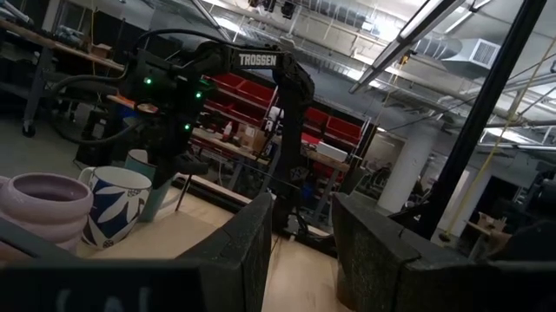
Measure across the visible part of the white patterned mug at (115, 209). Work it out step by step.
Real size ≈ 11.5 cm
Opposite edges: (113, 166), (118, 241)
Size in the image = √((118 − 113)² + (241 − 166)²) = 75 px
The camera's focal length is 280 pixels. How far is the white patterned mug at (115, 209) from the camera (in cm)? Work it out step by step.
Depth = focal length × real size ÷ size in the image = 280 × 11.5 ÷ 75 = 42.9 cm
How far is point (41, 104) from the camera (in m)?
3.224
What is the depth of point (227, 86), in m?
3.544
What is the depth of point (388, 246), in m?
0.065
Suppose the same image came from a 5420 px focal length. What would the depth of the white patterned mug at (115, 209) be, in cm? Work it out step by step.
Depth = focal length × real size ÷ size in the image = 5420 × 11.5 ÷ 75 = 831.1 cm
